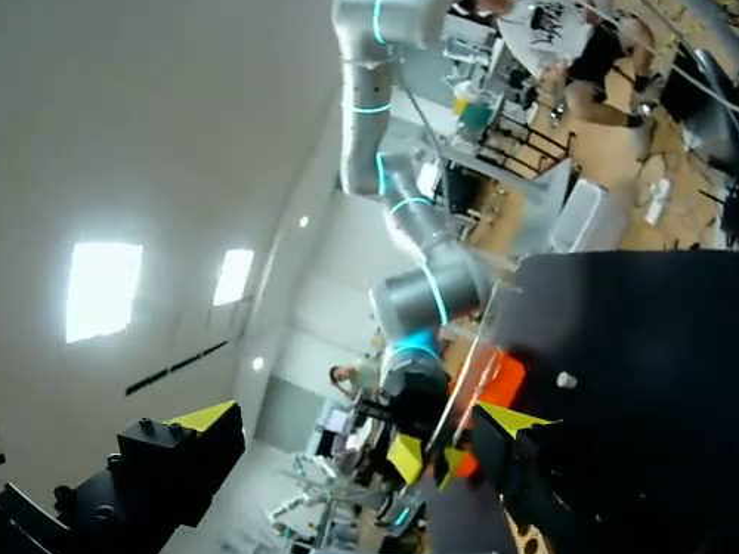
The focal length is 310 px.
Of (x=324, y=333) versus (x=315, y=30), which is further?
(x=324, y=333)

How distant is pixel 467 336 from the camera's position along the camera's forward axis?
1.98 m

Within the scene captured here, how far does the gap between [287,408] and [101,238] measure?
5.26 m

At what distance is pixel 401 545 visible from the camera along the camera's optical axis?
185.9 centimetres

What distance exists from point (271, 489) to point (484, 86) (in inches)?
285.44

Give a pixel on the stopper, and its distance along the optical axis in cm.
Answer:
(563, 381), 37.2 cm

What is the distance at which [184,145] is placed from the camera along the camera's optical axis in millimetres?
1752

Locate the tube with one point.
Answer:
(457, 411)

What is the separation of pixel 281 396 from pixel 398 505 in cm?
407.8

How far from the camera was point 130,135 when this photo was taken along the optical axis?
4.121 feet

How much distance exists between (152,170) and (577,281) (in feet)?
7.08

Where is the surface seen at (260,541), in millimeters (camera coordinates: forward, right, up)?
(3304, -1611, -4034)

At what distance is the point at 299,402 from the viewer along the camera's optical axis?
5.70m

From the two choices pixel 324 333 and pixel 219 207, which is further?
pixel 324 333

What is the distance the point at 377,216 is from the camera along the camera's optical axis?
554.7 centimetres

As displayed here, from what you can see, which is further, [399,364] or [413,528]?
[413,528]

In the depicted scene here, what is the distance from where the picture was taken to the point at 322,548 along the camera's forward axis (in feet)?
6.40

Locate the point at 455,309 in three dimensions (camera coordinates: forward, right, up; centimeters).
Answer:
(47.6, 13.5, -5.0)

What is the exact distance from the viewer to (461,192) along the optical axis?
3873 mm
